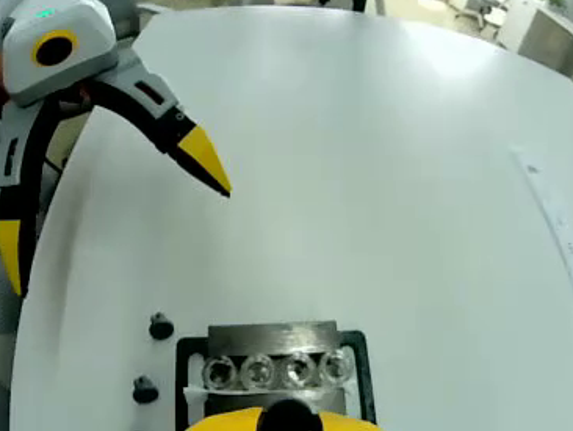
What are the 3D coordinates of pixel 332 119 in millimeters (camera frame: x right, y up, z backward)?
(55, 114, -383)

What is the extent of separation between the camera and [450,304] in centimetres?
25.5

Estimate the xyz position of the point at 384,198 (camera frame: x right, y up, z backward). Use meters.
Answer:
(0.096, 0.018, -0.317)

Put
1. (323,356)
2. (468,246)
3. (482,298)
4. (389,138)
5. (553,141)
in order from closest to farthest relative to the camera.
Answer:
(323,356), (482,298), (468,246), (389,138), (553,141)

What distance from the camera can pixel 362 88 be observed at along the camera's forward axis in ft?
1.418

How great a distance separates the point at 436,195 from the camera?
32.7cm

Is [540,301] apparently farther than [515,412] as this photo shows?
Yes

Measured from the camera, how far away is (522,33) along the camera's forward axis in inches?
99.41

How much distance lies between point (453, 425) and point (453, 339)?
72 millimetres

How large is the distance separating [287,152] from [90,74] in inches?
8.28

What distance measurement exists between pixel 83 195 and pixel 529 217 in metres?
0.504

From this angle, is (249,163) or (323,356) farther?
(249,163)

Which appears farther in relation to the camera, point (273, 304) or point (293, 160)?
point (293, 160)

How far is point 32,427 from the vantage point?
164 millimetres

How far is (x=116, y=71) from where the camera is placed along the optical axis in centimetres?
19.6

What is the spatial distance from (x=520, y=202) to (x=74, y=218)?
0.500 m

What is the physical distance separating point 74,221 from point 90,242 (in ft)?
0.115

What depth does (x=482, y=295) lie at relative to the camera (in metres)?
0.262

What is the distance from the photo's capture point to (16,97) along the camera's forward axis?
0.154m

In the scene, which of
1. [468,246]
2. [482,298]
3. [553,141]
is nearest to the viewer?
[482,298]

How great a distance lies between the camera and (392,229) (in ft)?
0.968

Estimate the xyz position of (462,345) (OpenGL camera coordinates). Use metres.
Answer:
(0.148, -0.104, -0.233)

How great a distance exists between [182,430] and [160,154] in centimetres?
26.5
